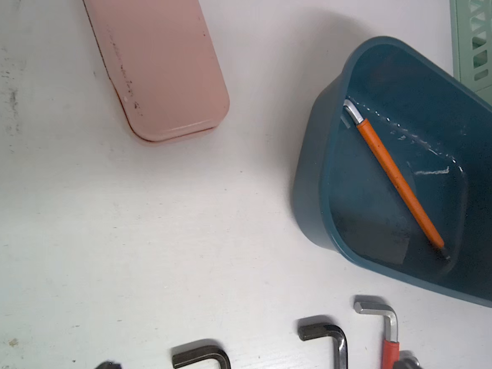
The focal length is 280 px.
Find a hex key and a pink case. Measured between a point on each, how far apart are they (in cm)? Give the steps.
Hex key: pixel (206, 352), depth ≈ 21.0 cm
Pink case: pixel (142, 3), depth ≈ 18.1 cm
Difference across the image ≈ 22.5 cm
Depth difference = 21.0 - 18.1 = 2.9 cm
Distance = sqrt(difference across the image^2 + depth difference^2) = sqrt(22.5^2 + 2.9^2) = 22.7 cm
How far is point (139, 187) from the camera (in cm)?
20.3
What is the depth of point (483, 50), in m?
0.319
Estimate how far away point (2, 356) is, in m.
0.171
